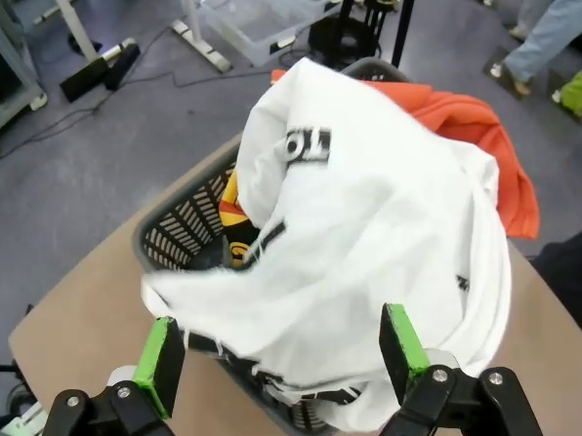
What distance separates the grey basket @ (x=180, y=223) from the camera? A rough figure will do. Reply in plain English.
Somewhere near 0.3 m.
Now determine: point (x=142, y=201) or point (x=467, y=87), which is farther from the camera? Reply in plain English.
Point (x=467, y=87), it's more distant.
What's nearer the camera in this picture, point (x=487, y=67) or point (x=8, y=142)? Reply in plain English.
Point (x=8, y=142) is closest.
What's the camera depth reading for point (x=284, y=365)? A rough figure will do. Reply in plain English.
Approximately 0.2 m.
